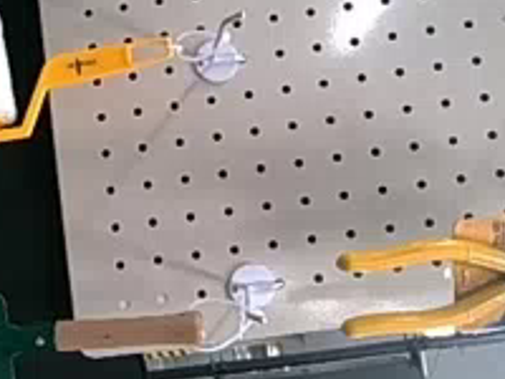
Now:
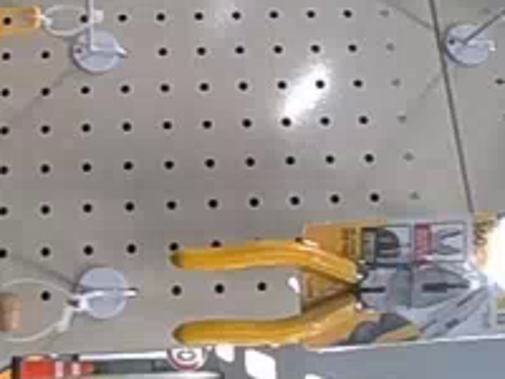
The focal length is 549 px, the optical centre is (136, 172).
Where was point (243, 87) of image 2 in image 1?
[362, 79]
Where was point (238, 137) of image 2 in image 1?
[362, 129]
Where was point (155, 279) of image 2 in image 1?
[297, 269]
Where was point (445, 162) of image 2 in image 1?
out of view
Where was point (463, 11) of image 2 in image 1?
out of view
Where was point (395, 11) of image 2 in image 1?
out of view
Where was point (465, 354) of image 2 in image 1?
out of view
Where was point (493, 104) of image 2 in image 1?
out of view
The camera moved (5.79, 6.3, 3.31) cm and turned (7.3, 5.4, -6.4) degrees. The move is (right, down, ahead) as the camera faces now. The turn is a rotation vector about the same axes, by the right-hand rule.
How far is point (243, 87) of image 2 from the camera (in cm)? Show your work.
In image 1: (362, 79)
Lens distortion: small
Corrected for the turn = (362, 79) rotated by (-7.3, -5.4, 6.4) degrees = (306, 173)
Disparity in y = 173 - 87 = 86 px
Pixels from centre = 173 - 172 = 1 px
Depth = (focal length × move down - pixels from centre × move ahead) / disparity = (549 × 6.3 - 1 × 3.31) / 86 = (3458.7 - 3.31) / 86 = 3455.39 / 86 = 40.2 cm
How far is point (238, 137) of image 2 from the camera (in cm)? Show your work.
In image 1: (362, 129)
Lens distortion: small
Corrected for the turn = (362, 129) rotated by (-7.3, -5.4, 6.4) degrees = (303, 221)
Disparity in y = 221 - 137 = 84 px
Pixels from centre = 221 - 172 = 49 px
Depth = (focal length × move down - pixels from centre × move ahead) / disparity = (549 × 6.3 - 49 × 3.31) / 84 = (3458.7 - 162.19) / 84 = 3296.51 / 84 = 39.2 cm
